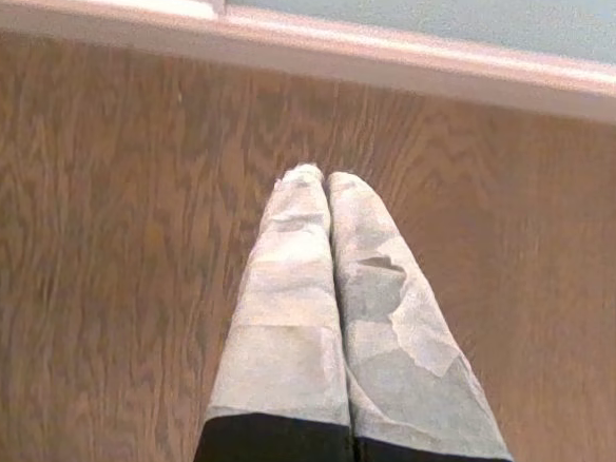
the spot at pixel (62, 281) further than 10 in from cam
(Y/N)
Y
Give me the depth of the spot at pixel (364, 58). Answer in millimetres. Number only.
704
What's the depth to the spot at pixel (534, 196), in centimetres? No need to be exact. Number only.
74
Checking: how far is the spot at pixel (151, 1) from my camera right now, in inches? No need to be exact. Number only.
26
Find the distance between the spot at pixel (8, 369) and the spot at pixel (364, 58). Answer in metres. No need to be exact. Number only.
0.47
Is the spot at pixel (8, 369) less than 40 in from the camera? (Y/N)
Y
